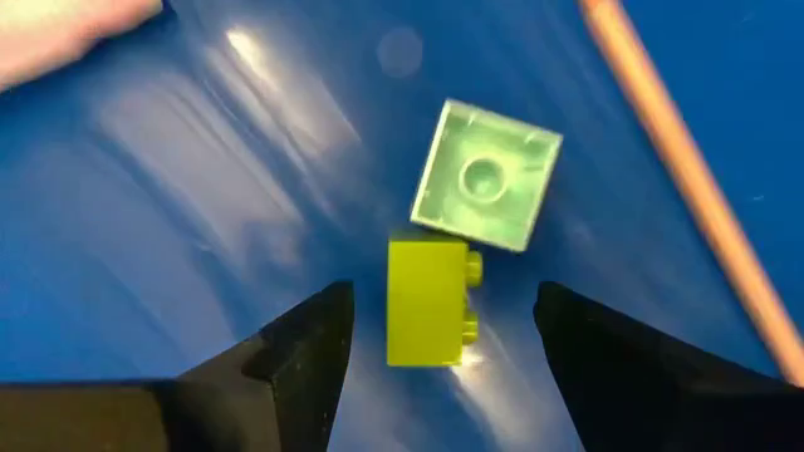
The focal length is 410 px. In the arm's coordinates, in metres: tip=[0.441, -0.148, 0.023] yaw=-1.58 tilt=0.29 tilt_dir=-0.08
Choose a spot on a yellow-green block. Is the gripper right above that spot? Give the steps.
Yellow-green block: pixel (427, 303)
Going straight down, the gripper lands at: (448, 295)
Gap right in the picture ≈ -0.006 m
Gap up in the picture ≈ 0.001 m
Picture right, in the arm's axes = (cos(yaw), sin(yaw)) = (cos(-1.58), sin(-1.58)) = (-0.009, -1.000)
Picture up, in the arm's axes = (-sin(yaw), cos(yaw)) = (1.000, -0.009)
Move = gap right × picture right + gap up × picture up = -0.006 × (-0.009, -1.000) + 0.001 × (1.000, -0.009) = (0.001, 0.006) m
New position = tip + move = (0.441, -0.148) + (0.001, 0.006) = (0.442, -0.142) m
Length of the move = √(0.001² + 0.006²) = 0.006 m
Lined up (within 0.02 m)? 0.006 < 0.02, so yes
